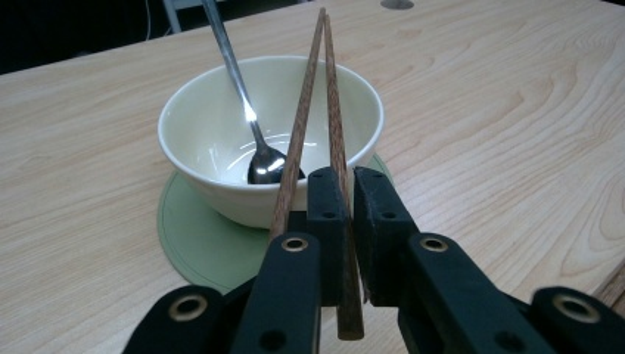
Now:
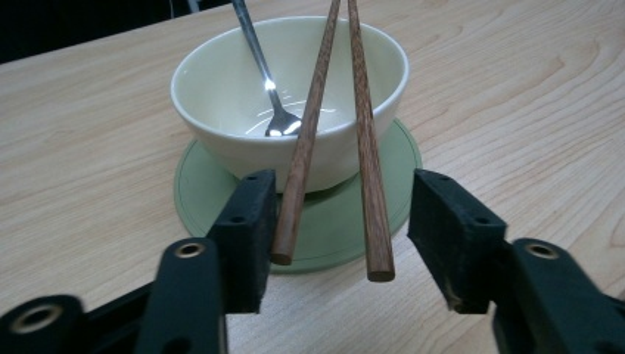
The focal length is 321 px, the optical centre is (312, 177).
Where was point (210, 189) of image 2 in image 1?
[193, 221]
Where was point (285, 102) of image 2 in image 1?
[267, 135]
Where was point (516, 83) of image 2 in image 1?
[482, 116]
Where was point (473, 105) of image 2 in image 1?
[443, 137]
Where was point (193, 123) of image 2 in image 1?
[179, 166]
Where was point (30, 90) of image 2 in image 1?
[3, 112]
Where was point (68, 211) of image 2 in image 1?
[47, 243]
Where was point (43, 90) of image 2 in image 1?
[17, 112]
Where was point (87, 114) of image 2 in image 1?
[66, 139]
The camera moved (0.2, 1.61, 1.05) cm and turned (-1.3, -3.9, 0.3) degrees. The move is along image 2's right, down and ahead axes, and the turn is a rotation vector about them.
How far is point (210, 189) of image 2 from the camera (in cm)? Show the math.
Match in image 1: (193, 221)
Lens distortion: small
Without the rotation = (193, 221) rotated by (1.3, 3.9, -0.3) degrees = (218, 213)
Parallax in y = 213 - 189 = 24 px
Pixels from centre = 213 - 177 = 36 px
Depth = (focal length · move down - pixels from centre · move ahead) / parallax = (321 · 1.61 - 36 · 1.05) / 24 = (516.81 - 37.8) / 24 = 479.01 / 24 = 20.0 cm
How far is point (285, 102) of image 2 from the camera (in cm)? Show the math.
Match in image 1: (267, 135)
Lens distortion: small
Without the rotation = (267, 135) rotated by (1.3, 3.9, -0.3) degrees = (289, 128)
Parallax in y = 128 - 102 = 26 px
Pixels from centre = 128 - 177 = -49 px
Depth = (focal length · move down - pixels from centre · move ahead) / parallax = (321 · 1.61 - (-49) · 1.05) / 26 = (516.81 - (-51.45)) / 26 = 568.26 / 26 = 21.9 cm
